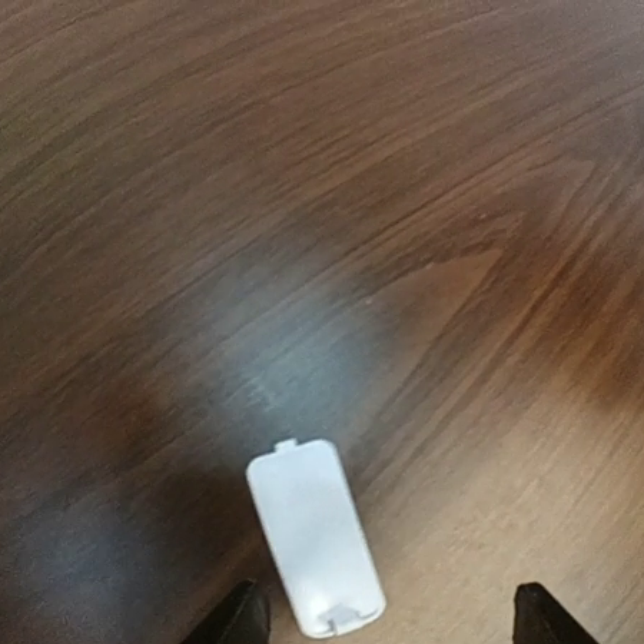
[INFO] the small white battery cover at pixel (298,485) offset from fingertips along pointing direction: 4.8 cm
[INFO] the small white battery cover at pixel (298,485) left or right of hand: left
